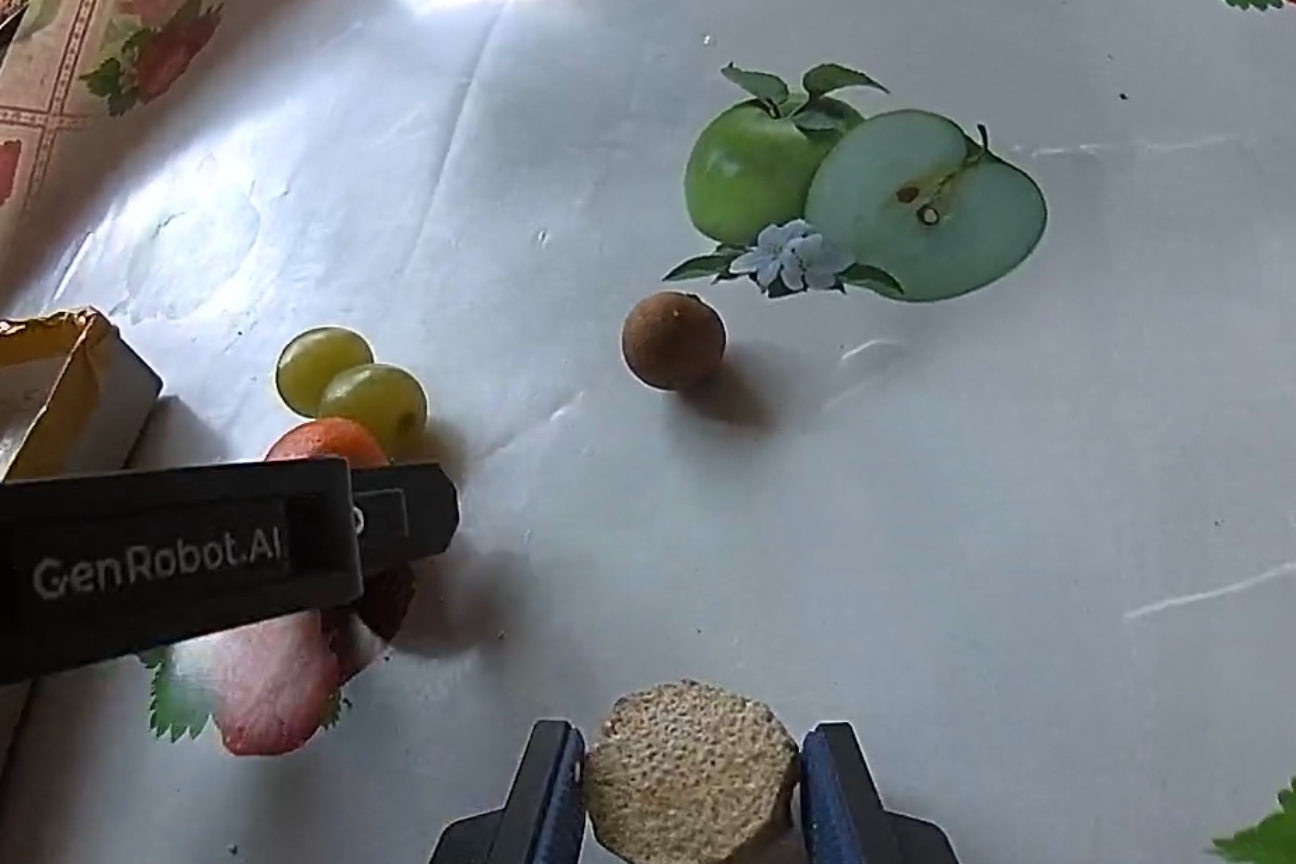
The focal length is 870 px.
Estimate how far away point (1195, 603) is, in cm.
12.8
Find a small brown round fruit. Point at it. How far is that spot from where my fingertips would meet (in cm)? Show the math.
Where the fingertips would meet: pixel (693, 764), depth ≈ 12.9 cm
Small brown round fruit: pixel (676, 340), depth ≈ 17.5 cm
Ahead = object depth - fingertip depth = 17.5 - 12.9 = 4.6 cm
Right of the fingertips ≈ -0.3 cm
Down from the fingertips ≈ -7.4 cm
Distance = sqrt(ahead^2 + right^2 + down^2) = sqrt(4.6^2 + (-0.3)^2 + (-7.4)^2) = 8.7 cm
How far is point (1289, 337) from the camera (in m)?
0.15
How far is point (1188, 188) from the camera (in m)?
0.17
